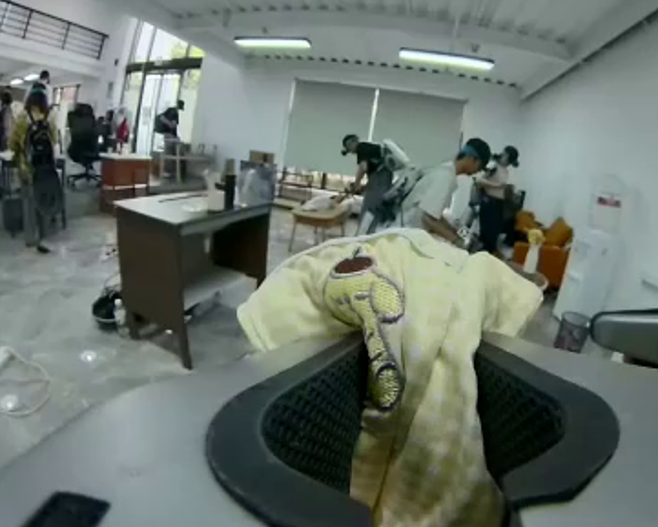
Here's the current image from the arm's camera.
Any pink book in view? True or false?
False.
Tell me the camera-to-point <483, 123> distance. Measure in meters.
3.61 metres.
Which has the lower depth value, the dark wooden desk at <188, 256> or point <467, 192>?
The dark wooden desk at <188, 256>.
